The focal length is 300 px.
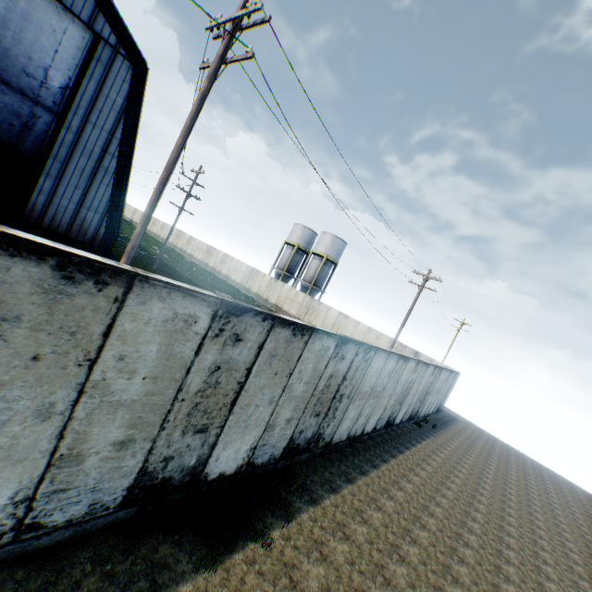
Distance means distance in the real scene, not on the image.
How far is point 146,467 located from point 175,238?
54.8m

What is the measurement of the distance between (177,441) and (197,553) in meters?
1.79

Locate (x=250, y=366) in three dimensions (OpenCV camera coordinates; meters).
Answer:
(-0.79, 1.22, 5.12)

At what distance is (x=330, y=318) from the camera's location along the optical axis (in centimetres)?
3105

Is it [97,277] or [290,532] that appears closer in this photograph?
[97,277]

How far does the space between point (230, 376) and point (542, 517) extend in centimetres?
1654

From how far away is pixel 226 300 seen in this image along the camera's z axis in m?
4.21

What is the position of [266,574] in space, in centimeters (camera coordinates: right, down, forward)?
(-47, 453, 480)

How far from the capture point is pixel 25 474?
3.18m

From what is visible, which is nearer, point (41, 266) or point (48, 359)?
point (41, 266)

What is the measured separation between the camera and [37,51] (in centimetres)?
1370

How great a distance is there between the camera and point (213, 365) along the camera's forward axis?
4504 millimetres

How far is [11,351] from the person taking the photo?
8.84ft

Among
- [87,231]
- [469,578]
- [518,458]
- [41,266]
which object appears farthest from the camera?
[518,458]

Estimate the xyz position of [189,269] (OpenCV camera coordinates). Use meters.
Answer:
(-13.16, -3.25, 36.47)

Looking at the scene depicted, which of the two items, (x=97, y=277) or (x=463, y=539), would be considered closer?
(x=97, y=277)

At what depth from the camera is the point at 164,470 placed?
4.60m

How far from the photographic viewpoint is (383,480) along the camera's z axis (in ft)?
31.1

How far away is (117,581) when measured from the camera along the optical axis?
3.81 metres

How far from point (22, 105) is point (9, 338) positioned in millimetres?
18000

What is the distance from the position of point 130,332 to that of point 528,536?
14801 mm

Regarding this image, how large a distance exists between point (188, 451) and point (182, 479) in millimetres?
590

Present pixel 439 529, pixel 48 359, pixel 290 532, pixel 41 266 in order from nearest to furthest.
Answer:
pixel 41 266 → pixel 48 359 → pixel 290 532 → pixel 439 529
